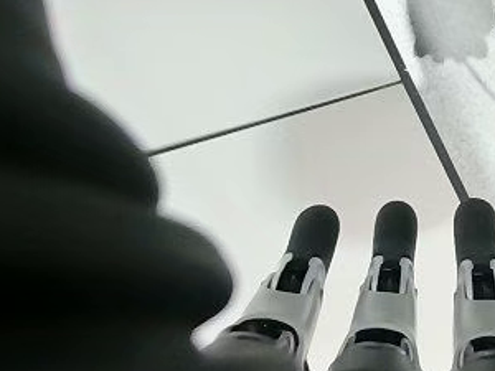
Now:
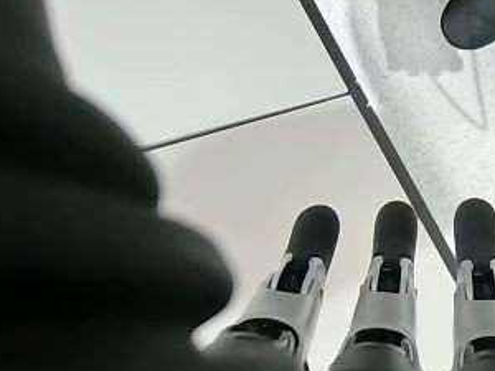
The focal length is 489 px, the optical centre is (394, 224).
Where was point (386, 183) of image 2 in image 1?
[434, 174]
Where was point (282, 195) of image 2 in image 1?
[339, 183]
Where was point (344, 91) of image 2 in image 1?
[395, 80]
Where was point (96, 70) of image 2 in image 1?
[175, 59]
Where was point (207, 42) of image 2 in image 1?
[272, 31]
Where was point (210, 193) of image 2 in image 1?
[274, 180]
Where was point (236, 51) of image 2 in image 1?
[299, 40]
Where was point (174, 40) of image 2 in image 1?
[243, 29]
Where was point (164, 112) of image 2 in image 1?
[234, 101]
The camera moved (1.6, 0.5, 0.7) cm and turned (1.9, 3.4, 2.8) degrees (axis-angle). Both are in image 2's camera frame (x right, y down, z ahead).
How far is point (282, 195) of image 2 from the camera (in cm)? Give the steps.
Match in image 1: (339, 183)
Lens distortion: small
Corrected for the turn = (339, 183) rotated by (-1.9, -3.4, -2.8) degrees = (308, 202)
Disparity in x = 308 - 282 = 26 px
Pixels from centre = 308 - 394 = -86 px
Depth = (focal length * move right - pixels from centre * move ahead) / disparity = (489 * 1.6 - (-86) * 0.7) / 26 = (782.4 - (-60.2)) / 26 = 842.6 / 26 = 32.4 cm
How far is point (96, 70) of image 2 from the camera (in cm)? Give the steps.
Match in image 1: (175, 59)
Lens distortion: small
Corrected for the turn = (175, 59) rotated by (-1.9, -3.4, -2.8) degrees = (134, 84)
Disparity in x = 134 - 96 = 38 px
Pixels from centre = 134 - 394 = -260 px
Depth = (focal length * move right - pixels from centre * move ahead) / disparity = (489 * 1.6 - (-260) * 0.7) / 38 = (782.4 - (-182)) / 38 = 964.4 / 38 = 25.4 cm
